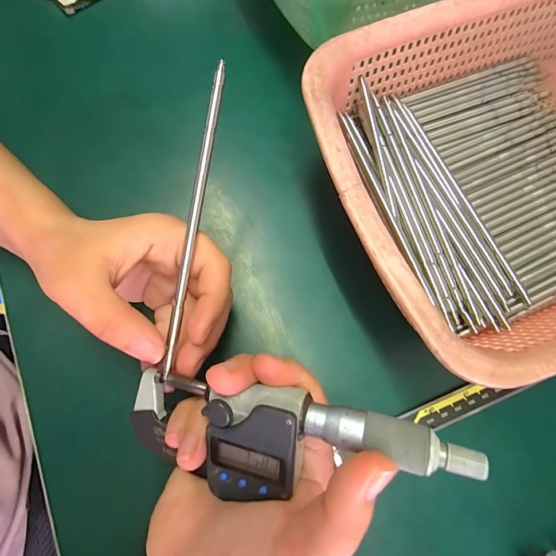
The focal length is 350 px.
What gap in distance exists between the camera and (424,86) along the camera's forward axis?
267mm

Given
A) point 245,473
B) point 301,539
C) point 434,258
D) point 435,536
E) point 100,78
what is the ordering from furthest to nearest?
1. point 100,78
2. point 435,536
3. point 434,258
4. point 245,473
5. point 301,539

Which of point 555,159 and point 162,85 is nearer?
point 555,159

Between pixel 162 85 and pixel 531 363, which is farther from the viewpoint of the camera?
pixel 162 85

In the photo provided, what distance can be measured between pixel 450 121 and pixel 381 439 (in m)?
0.241

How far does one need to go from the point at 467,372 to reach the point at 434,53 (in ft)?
0.716

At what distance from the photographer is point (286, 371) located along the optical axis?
153mm

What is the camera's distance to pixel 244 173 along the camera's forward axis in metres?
0.282

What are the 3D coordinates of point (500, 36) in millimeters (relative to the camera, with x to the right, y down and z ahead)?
(162, -175, 251)

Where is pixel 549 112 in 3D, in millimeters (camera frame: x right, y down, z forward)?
(215, -131, 273)

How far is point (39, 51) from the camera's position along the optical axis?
0.289m

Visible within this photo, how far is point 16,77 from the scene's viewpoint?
0.923 feet

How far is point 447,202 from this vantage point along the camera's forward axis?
0.769ft

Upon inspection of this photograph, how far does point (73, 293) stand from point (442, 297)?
20.0cm

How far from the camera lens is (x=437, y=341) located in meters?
0.164

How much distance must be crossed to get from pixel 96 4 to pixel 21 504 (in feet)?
1.362

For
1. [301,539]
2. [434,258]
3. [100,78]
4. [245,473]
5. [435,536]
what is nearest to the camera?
[301,539]

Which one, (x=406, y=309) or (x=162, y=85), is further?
(x=162, y=85)

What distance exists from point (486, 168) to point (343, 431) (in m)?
0.227

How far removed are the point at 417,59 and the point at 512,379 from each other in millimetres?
216

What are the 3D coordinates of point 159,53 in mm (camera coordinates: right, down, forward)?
(-101, -192, 296)

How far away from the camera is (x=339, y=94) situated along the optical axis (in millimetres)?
233

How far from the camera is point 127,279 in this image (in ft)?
0.673
